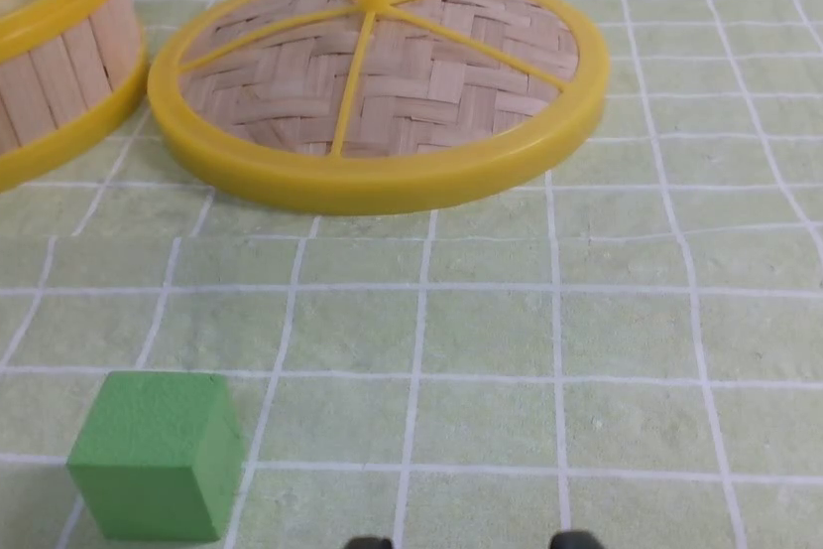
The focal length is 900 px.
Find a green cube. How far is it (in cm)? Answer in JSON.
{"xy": [160, 451], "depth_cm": 23.8}
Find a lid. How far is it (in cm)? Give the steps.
Position in the image: (375, 104)
Endpoints: (152, 105), (603, 105)
Apparent span = 603 - 152 = 451 px
Physical span: about 20.7 cm
Depth = focal length * physical span / apparent span = 900 * 20.7 / 451 = 41.3 cm
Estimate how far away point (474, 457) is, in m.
0.277
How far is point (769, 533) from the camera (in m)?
0.253
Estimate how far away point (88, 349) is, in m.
0.318
